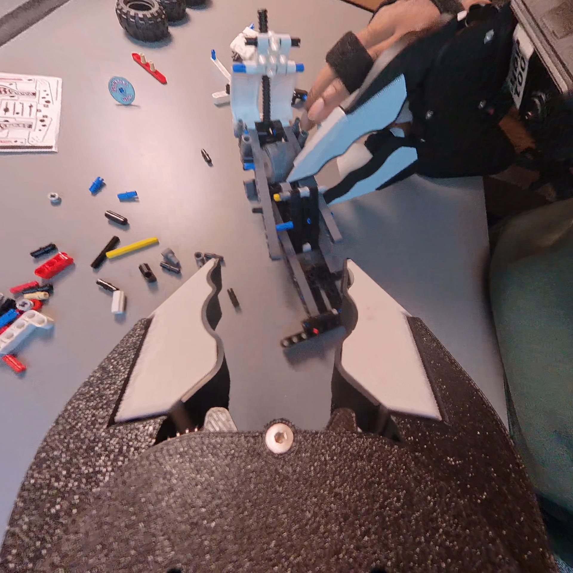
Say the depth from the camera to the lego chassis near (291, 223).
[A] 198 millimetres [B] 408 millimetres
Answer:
[A]
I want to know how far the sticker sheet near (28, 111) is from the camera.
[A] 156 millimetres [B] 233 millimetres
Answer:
[B]
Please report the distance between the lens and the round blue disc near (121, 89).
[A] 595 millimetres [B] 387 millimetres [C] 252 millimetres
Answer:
[C]
